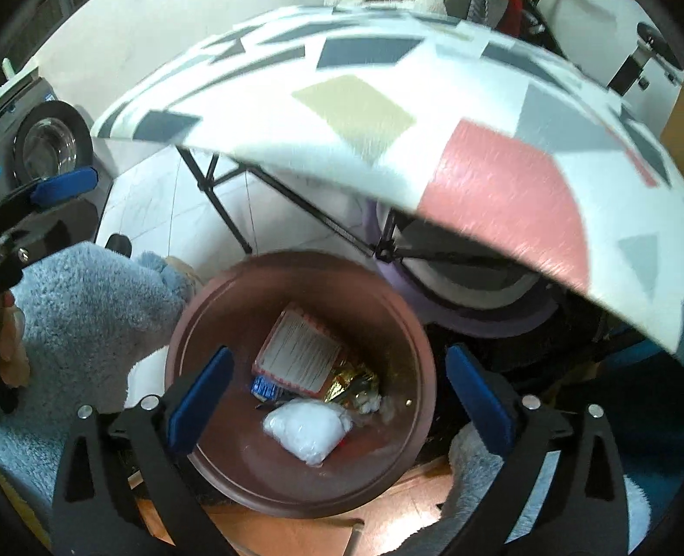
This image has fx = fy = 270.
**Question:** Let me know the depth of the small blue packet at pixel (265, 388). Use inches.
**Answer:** 14.9in.

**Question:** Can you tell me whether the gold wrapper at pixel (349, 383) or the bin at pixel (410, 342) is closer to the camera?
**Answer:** The nearer one is the bin.

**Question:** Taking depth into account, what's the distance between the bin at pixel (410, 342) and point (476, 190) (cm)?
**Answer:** 15.9cm

